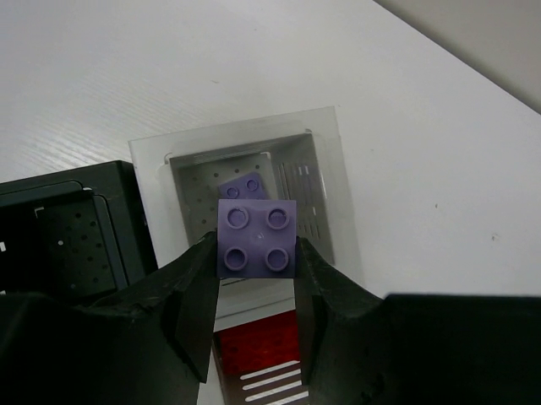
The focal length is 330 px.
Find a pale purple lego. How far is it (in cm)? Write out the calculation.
Location: (256, 228)
Edges: (217, 238), (295, 239)
Size in the image = √((295 − 217)² + (239 − 238)²) = 78 px
Real size ≈ 3.2 cm
Depth = focal length × real size ÷ size in the image = 330 × 3.2 ÷ 78 = 13.5 cm
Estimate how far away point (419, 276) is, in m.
0.34
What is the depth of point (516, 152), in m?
0.36
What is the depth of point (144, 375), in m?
0.06
